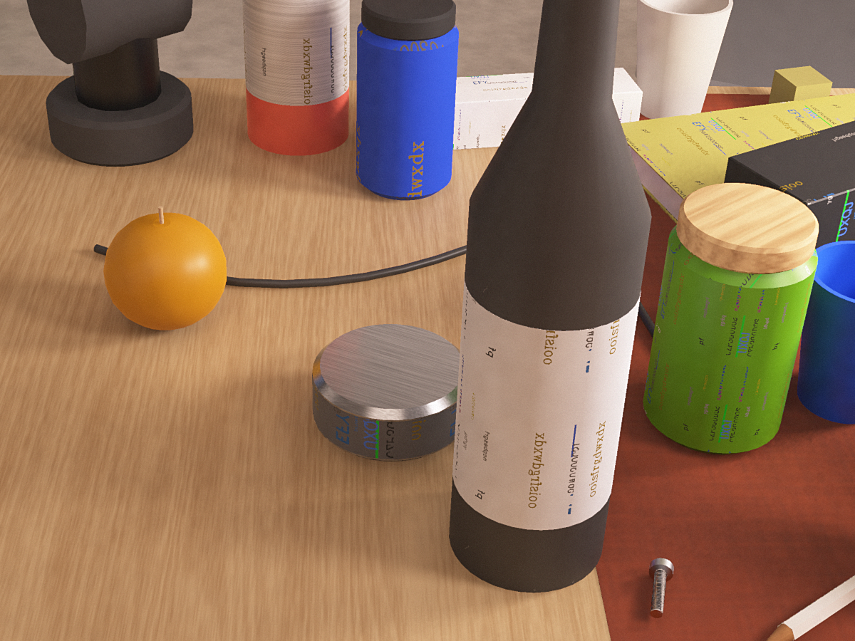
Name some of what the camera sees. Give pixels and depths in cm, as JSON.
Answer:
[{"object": "jar", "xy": [730, 317], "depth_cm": 67.7}, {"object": "bolt", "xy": [660, 577], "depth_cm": 64.3}]

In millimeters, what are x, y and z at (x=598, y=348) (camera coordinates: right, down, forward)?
(71, 12, 569)

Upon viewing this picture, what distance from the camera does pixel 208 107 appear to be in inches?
41.72

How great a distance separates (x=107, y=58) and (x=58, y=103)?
57 millimetres

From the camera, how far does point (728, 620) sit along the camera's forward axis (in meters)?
0.633

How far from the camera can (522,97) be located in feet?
3.292

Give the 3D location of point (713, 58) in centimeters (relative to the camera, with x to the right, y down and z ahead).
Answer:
(21.8, -20.0, 104.1)

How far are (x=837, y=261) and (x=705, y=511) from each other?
16.9cm

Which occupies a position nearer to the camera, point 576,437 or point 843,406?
point 576,437

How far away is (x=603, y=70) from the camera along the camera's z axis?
0.523 metres

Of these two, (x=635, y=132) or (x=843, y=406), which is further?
(x=635, y=132)

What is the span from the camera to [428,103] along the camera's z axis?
2.972 ft

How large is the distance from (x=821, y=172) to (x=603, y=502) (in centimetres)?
28.4

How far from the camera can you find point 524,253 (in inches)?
21.37

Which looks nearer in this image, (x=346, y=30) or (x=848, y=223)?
(x=848, y=223)

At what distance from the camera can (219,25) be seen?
304.1 centimetres

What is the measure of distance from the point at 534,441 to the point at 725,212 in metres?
0.176

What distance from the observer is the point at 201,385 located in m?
0.767
